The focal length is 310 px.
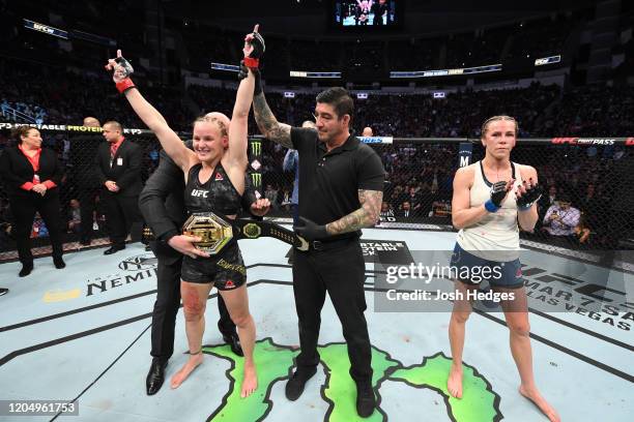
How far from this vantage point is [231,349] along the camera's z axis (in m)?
2.43

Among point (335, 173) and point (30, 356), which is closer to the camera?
point (335, 173)

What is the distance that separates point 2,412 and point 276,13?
83.3 feet

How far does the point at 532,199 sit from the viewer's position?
1566mm

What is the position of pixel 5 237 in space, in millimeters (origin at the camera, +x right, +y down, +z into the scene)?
(-4381, 372, 4402)

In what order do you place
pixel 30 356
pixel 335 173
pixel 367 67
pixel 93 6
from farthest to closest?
pixel 367 67, pixel 93 6, pixel 30 356, pixel 335 173

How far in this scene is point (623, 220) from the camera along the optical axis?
4152mm

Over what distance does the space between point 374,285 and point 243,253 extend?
1885mm

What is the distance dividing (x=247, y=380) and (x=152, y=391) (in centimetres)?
59

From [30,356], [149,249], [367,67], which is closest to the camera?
[30,356]

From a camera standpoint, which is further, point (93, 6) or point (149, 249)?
point (93, 6)

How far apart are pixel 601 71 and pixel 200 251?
22326 mm

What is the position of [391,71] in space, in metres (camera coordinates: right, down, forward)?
(5.24, -9.86, 22.12)

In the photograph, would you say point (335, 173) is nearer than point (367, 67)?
Yes

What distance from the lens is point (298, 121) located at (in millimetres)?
22172

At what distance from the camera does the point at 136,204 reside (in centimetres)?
432

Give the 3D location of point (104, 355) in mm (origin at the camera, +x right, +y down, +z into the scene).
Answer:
(-1584, 1076, 2328)

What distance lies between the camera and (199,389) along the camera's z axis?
2.03m

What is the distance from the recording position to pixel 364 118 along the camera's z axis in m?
22.2

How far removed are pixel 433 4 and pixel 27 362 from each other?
26152mm

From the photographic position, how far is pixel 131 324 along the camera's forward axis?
2738mm

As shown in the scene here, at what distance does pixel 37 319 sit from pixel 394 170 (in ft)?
29.8

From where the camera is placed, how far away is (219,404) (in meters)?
1.90
